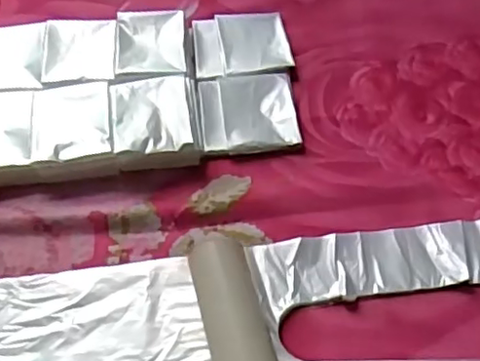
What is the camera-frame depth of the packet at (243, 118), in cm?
53.7
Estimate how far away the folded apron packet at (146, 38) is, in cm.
57.6
